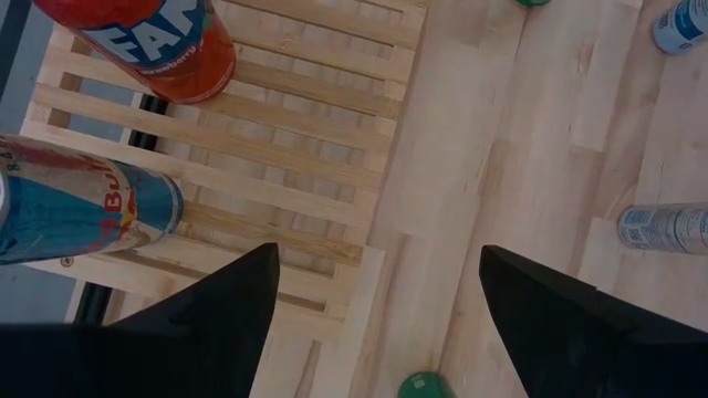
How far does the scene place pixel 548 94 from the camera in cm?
43.4

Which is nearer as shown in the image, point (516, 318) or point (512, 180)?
point (516, 318)

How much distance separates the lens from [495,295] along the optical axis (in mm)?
99

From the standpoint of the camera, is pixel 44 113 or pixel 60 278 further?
pixel 60 278

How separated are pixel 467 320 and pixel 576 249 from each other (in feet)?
0.518

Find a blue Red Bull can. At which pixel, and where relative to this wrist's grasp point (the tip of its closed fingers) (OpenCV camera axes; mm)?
(90,205), offset (-125, -18, 43)

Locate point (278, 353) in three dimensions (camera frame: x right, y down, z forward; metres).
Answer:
(-0.090, 0.172, 0.409)

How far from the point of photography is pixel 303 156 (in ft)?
0.829

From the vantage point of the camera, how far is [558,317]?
0.074 metres

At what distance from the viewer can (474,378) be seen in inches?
16.38

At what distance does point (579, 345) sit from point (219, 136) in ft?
0.790

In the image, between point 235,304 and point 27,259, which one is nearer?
point 235,304

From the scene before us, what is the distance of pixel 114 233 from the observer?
0.176 metres

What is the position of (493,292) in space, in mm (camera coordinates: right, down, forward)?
(39, 25, 100)

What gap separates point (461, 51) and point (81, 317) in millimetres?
531

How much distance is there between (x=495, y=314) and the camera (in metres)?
0.100

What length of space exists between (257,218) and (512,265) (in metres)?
0.193

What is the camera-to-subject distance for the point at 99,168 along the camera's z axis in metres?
0.164
